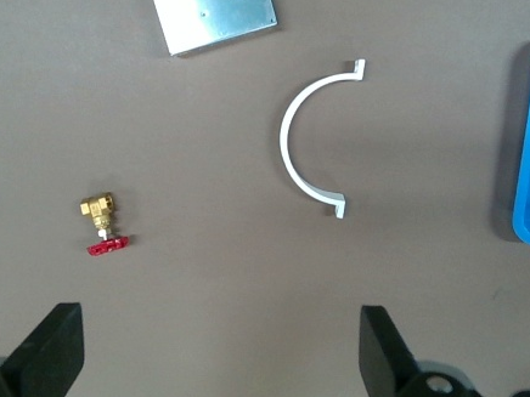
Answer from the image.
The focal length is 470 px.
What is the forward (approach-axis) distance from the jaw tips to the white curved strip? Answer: 43.0 centimeters
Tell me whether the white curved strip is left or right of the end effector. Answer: Right
